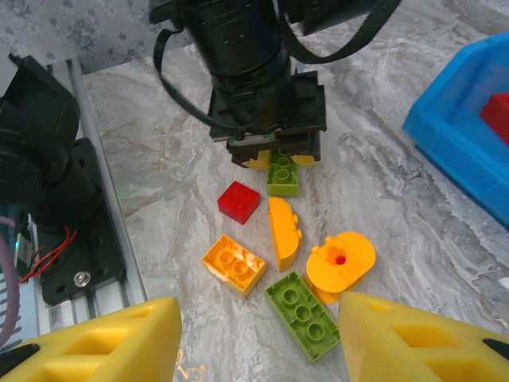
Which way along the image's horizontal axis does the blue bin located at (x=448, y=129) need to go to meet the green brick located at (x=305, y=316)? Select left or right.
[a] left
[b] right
[a] left
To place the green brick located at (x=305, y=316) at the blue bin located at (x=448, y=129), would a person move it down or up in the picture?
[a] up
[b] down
[a] up
